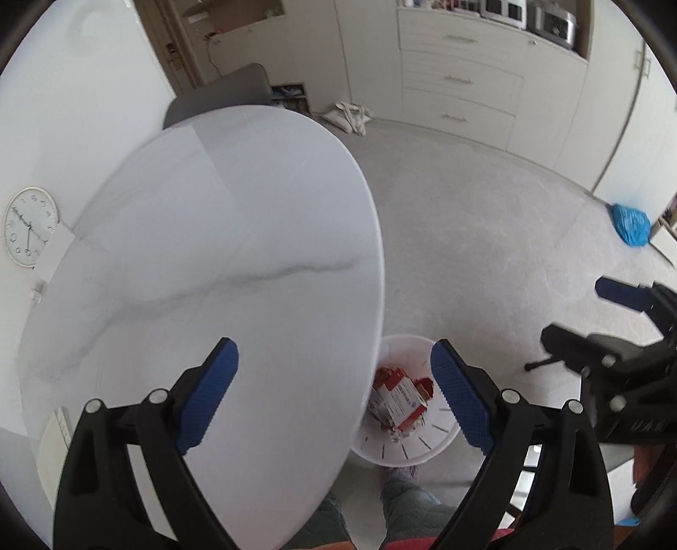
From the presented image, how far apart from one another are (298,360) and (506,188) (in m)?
1.580

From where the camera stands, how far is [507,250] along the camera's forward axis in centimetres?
107.3

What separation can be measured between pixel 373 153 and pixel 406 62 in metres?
0.687

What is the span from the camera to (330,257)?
306 mm

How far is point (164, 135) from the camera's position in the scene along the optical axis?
659 mm

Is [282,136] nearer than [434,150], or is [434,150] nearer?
[282,136]

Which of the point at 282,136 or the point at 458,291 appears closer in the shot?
the point at 282,136

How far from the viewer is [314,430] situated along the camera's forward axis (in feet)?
0.713

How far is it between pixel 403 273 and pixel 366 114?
1324 millimetres

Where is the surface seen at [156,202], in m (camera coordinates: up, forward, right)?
(0.155, 0.444, -0.375)

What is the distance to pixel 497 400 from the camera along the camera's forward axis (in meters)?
0.066

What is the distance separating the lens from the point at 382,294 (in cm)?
27.6

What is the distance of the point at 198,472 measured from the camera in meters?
0.201

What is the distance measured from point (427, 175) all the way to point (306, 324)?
4.563 feet

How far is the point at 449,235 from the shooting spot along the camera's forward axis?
1160 mm

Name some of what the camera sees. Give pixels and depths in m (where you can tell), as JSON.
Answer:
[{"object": "grey chair", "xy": [229, 93], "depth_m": 0.679}, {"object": "blue bag", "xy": [631, 222]}, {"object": "white marble oval table", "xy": [220, 271], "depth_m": 0.323}]

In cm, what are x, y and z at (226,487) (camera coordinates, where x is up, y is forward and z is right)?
(-22.6, 19.2, -11.5)

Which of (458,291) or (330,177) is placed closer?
(330,177)
